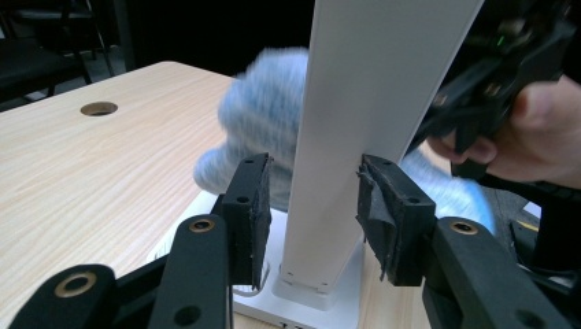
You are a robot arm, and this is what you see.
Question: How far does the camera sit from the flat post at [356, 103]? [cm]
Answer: ~9.5 centimeters.

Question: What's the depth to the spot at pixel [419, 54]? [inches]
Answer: ~3.7 inches.

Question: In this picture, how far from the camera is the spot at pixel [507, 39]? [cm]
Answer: ~15.5 centimeters.

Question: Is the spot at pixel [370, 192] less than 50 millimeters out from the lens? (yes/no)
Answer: No.

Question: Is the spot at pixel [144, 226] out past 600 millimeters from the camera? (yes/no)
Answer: No.

